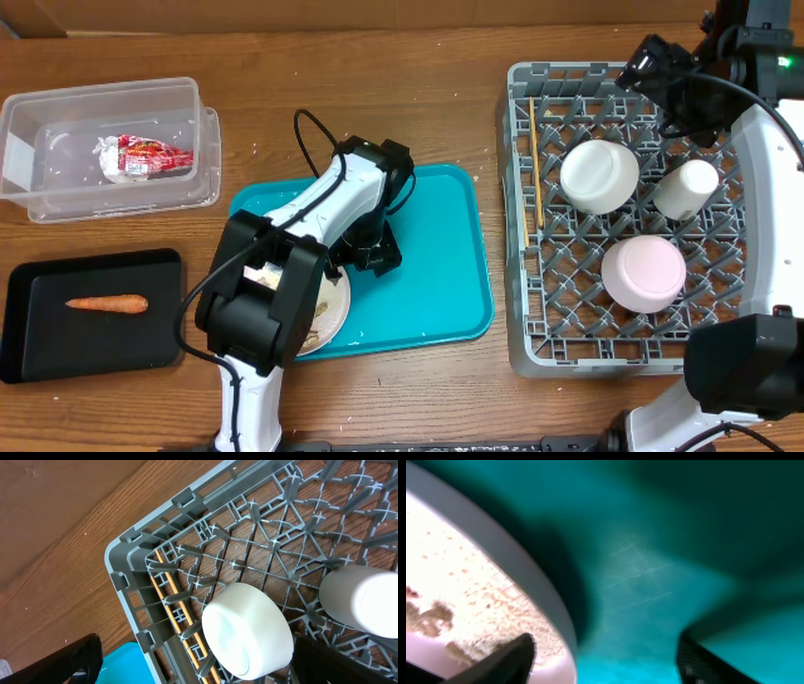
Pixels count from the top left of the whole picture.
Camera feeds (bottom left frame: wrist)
Is the bowl at (249, 628) right of the gripper or left of it? Tell me briefly.
=> To bring the tool in line with the bowl at (249, 628), nudge it right.
Measured only along the gripper's pointing direction, how far away from the fingertips is the bowl at (249, 628)? Tell me briefly.
=> Looking down the gripper's axis, the fingertips are behind the bowl at (249, 628) by 9.0 centimetres.
